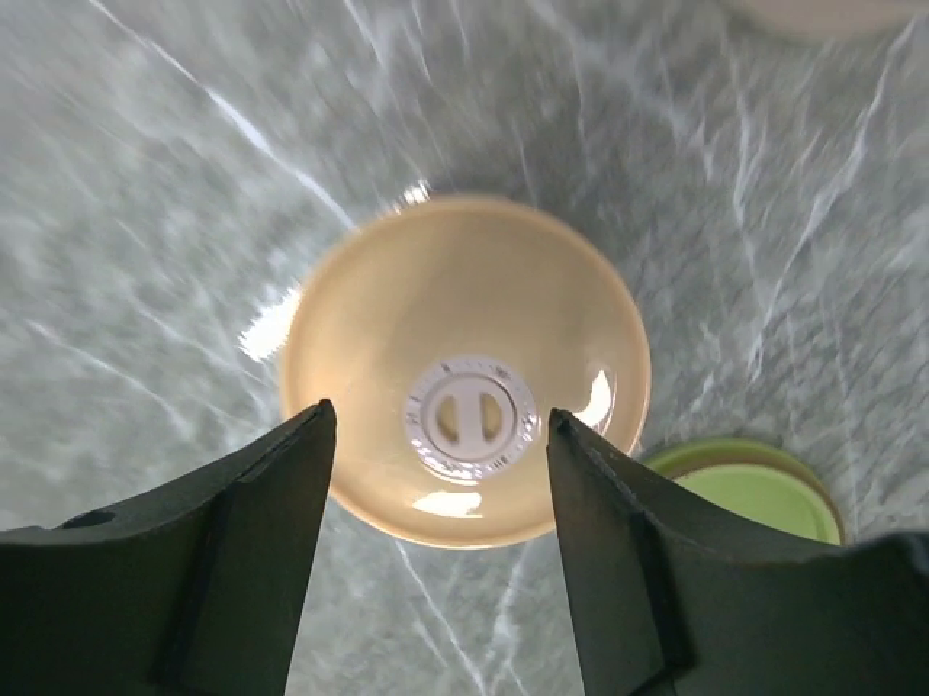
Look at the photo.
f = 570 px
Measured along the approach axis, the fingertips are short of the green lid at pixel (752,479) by 3 centimeters.
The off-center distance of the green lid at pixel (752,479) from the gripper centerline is 13 centimeters to the right.
